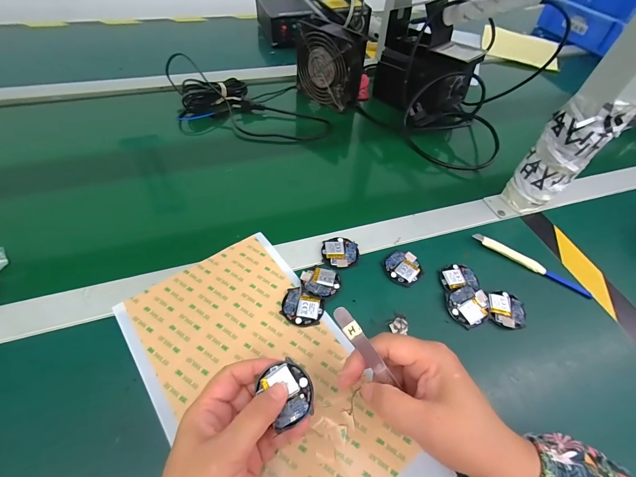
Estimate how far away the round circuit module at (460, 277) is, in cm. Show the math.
Edges: (440, 278), (477, 278)
Actual span: about 4.3 cm
Apparent span = 477 - 440 = 37 px
Focal length: about 310 px
Depth = focal length * actual span / apparent span = 310 * 4.3 / 37 = 36.0 cm
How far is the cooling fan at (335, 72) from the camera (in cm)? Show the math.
Edges: (332, 23), (332, 108)
Actual span: about 15.3 cm
Apparent span = 108 - 23 = 85 px
Depth = focal length * actual span / apparent span = 310 * 15.3 / 85 = 55.8 cm
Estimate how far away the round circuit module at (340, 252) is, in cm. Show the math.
Edges: (321, 252), (359, 252)
Actual span: about 4.5 cm
Apparent span = 359 - 321 = 38 px
Depth = focal length * actual span / apparent span = 310 * 4.5 / 38 = 36.7 cm
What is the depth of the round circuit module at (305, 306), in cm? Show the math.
Edges: (281, 306), (323, 306)
Actual span: about 4.4 cm
Apparent span = 323 - 281 = 42 px
Depth = focal length * actual span / apparent span = 310 * 4.4 / 42 = 32.5 cm
